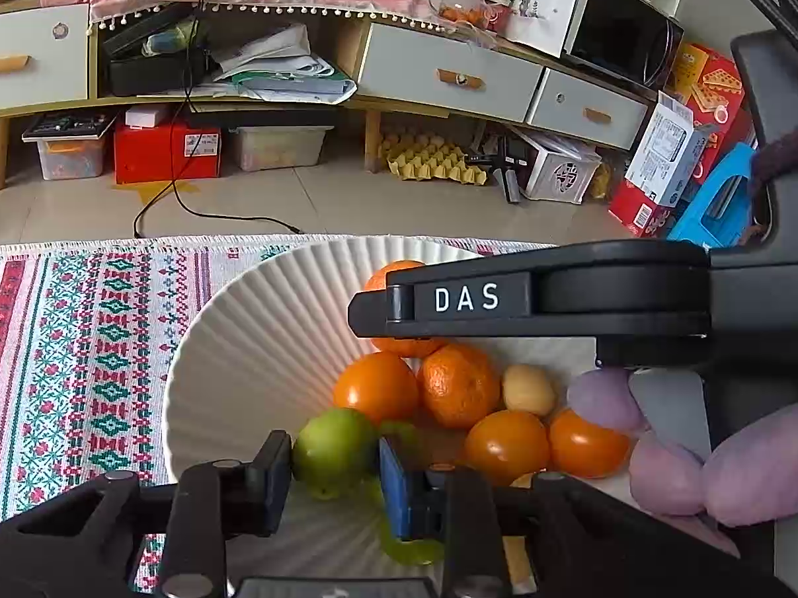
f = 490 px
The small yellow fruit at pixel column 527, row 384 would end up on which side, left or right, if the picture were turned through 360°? right
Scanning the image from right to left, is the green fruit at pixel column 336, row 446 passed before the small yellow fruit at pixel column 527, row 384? no
